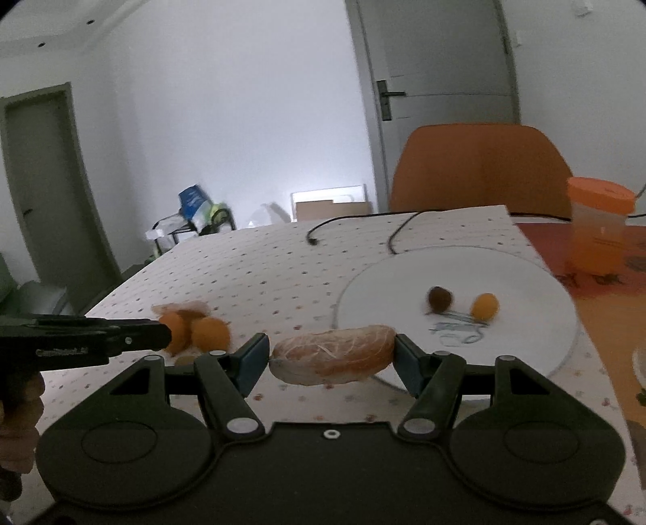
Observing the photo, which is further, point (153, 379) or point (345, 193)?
point (345, 193)

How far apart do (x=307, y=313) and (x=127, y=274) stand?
2752 millimetres

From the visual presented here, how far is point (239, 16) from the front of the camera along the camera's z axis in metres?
1.325

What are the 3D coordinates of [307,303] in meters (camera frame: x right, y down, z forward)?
(-0.027, 0.039, 0.330)

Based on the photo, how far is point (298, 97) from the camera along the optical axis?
1.540 meters

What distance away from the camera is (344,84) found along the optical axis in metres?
1.453

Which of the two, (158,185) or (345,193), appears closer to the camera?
(345,193)

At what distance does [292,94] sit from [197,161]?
2.692ft

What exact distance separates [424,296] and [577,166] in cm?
108.9

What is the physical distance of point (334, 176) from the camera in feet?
5.639

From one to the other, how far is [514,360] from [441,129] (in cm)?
72.1

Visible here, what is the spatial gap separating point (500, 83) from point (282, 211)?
1529 mm

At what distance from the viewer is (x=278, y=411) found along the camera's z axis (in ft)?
0.670

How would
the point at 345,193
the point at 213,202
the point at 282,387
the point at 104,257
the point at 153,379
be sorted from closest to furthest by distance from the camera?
the point at 153,379
the point at 282,387
the point at 345,193
the point at 213,202
the point at 104,257

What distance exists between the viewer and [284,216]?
1.844 metres

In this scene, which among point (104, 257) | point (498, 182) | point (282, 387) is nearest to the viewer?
point (282, 387)

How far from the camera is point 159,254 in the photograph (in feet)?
6.581

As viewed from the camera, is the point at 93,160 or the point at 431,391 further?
the point at 93,160

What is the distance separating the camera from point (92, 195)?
2.115 metres

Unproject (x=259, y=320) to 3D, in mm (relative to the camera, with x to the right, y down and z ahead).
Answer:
(-78, 57, 315)

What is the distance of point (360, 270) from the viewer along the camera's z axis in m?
0.378

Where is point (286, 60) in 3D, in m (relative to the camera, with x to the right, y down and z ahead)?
(-0.269, -1.201, 1.438)

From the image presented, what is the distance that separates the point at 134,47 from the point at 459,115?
2415 millimetres
